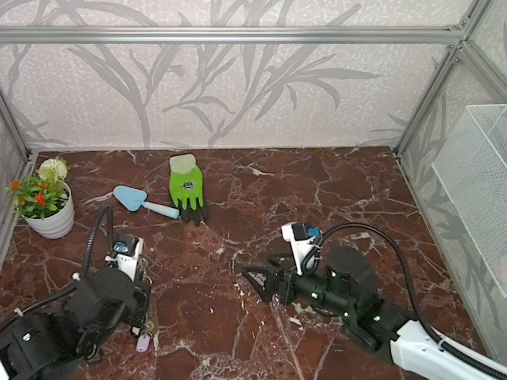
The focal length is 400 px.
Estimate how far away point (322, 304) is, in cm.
68.4
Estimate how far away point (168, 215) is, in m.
1.058
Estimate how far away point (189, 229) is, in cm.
105.0
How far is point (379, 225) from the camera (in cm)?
105.6
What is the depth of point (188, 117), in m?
1.187
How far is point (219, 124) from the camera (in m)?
1.205
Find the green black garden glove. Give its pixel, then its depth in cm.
(186, 176), 115.5 cm
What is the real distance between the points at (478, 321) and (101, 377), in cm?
87.5
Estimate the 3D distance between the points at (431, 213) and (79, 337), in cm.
104.1
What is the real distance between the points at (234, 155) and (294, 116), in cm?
21.3
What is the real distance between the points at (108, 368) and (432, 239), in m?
0.864
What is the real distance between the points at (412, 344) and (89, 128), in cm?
99.0
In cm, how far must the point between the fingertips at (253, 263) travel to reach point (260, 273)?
9.1
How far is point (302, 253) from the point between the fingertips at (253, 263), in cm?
11.0
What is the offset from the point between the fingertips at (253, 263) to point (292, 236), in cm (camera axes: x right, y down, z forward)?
5.9, -6.4, -7.2
